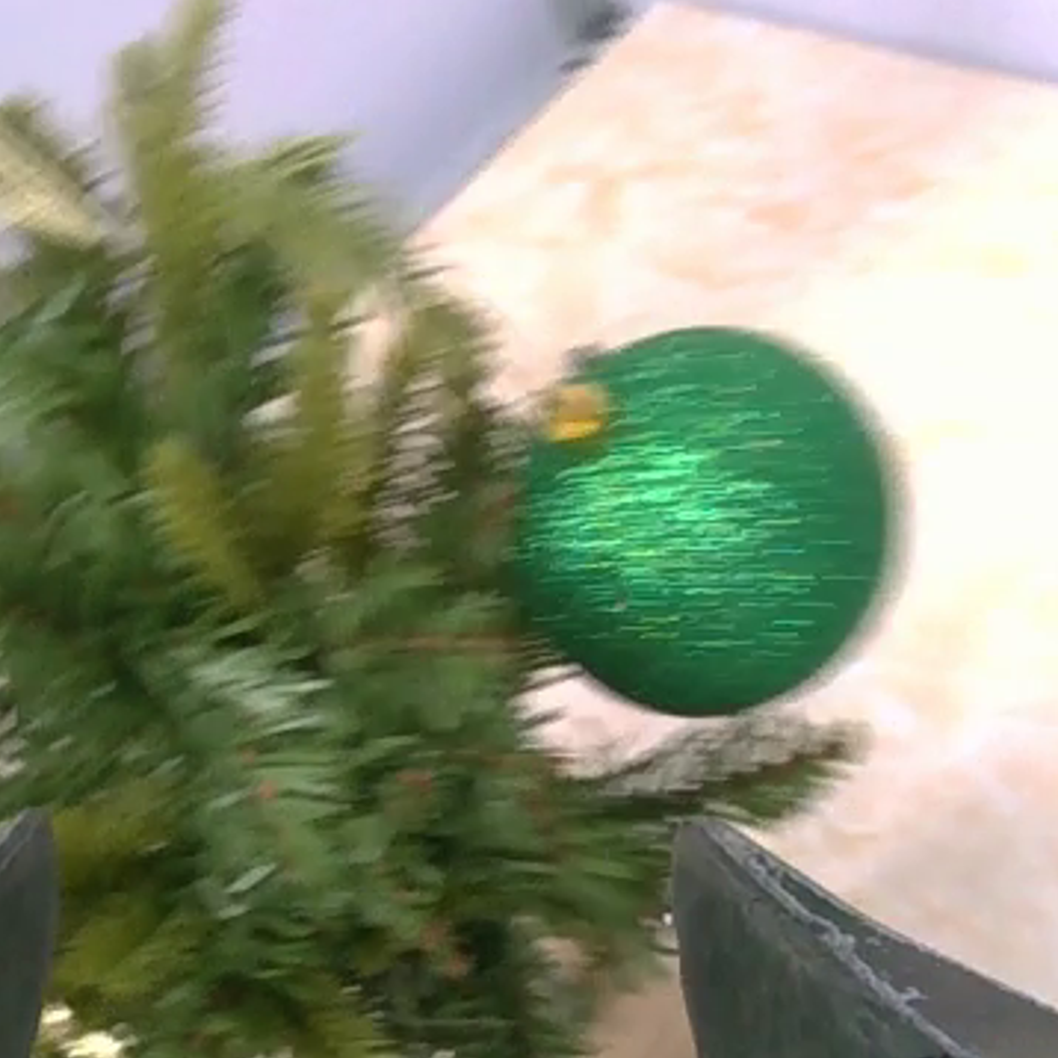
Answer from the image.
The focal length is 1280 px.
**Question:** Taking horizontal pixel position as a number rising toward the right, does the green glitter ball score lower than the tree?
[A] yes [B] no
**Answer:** B

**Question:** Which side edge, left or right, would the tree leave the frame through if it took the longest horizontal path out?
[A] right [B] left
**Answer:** A

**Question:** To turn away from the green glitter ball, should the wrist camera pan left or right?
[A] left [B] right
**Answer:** A

